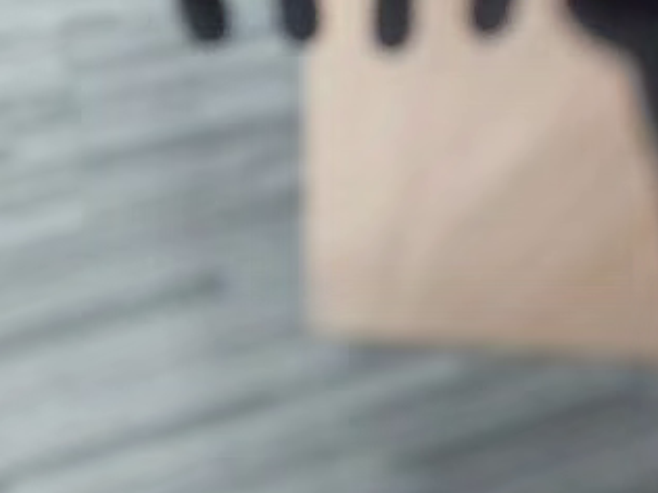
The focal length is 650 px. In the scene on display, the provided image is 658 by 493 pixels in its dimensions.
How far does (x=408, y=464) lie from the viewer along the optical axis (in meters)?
0.517

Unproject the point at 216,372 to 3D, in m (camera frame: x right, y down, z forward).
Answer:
(-0.094, 0.106, 0.550)

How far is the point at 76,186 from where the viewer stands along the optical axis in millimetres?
636

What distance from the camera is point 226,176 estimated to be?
2.116 feet

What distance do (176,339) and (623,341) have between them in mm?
379

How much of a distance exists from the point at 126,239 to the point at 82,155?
10.8 cm

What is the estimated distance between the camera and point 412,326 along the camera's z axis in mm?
516

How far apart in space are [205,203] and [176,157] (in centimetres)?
6.3

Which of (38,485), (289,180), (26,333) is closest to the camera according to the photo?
(38,485)

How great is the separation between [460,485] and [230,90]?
0.452 metres

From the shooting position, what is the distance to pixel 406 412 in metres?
0.537

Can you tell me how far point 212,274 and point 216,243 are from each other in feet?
0.106

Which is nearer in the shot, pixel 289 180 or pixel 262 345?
pixel 262 345

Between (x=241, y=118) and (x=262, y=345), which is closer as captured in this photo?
(x=262, y=345)

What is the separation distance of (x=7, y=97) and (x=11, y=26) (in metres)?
0.101

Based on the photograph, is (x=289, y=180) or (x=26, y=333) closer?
(x=26, y=333)

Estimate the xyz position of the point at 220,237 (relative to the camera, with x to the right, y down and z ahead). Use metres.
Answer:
(-0.101, -0.008, 0.612)

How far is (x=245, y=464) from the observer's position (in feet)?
1.689

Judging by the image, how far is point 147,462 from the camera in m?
0.515

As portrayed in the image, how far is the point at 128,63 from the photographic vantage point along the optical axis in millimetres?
712

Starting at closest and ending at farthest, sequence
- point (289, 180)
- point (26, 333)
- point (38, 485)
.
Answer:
point (38, 485), point (26, 333), point (289, 180)

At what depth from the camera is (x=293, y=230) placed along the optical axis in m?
0.618

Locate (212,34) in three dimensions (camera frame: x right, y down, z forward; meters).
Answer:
(-0.024, -0.044, 0.139)
